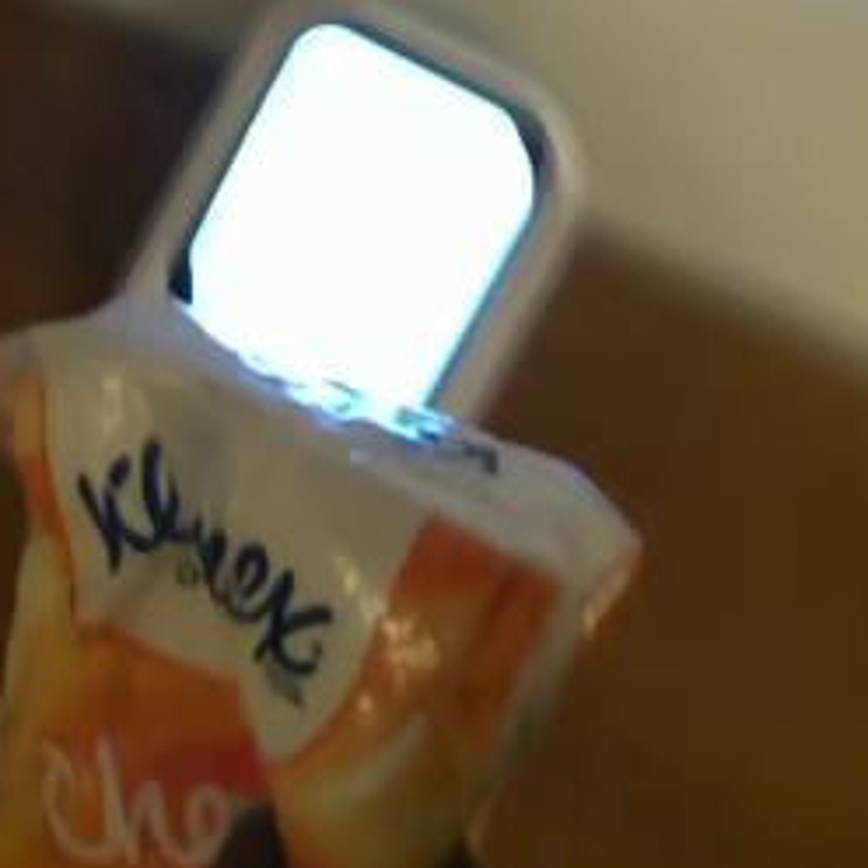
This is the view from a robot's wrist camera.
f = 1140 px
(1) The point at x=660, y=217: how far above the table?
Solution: 0.9 in
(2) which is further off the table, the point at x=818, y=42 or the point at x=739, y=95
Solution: the point at x=818, y=42
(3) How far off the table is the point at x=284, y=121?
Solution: 2.9 in
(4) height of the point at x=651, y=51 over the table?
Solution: 2.8 in
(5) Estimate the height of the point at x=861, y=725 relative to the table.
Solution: 0.0 in
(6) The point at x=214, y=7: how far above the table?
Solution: 0.9 in
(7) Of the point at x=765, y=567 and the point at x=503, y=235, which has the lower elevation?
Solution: the point at x=765, y=567
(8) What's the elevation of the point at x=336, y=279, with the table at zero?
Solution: 2.7 in
